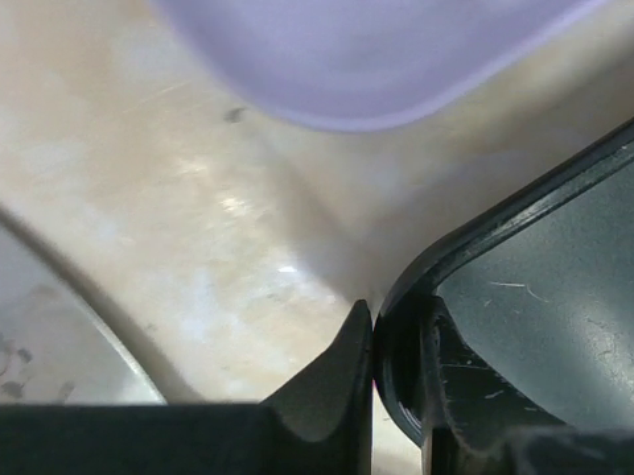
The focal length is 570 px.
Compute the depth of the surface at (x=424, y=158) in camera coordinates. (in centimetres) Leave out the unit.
13.1
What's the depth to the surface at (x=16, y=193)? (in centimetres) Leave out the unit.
14.2
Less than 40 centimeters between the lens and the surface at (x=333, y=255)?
Yes.
